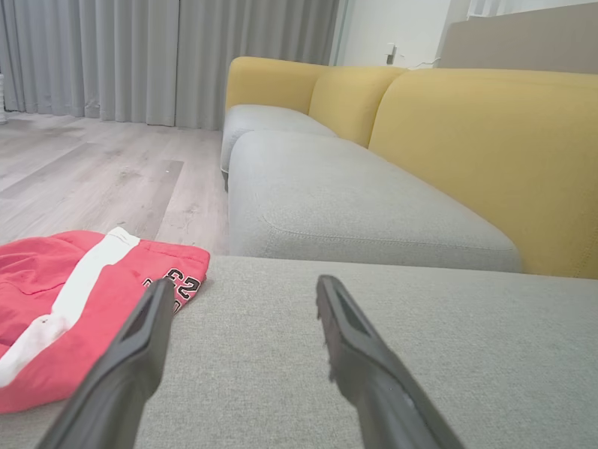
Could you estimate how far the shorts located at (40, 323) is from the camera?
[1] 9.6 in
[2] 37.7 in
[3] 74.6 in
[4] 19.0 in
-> [1]
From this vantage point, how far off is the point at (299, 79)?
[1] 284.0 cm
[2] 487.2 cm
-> [1]
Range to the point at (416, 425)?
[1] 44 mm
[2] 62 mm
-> [2]
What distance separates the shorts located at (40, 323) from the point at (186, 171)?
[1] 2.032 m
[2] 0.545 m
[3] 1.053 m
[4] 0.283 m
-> [1]
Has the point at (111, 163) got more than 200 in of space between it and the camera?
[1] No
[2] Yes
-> [1]
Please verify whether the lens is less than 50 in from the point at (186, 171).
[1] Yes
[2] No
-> [2]
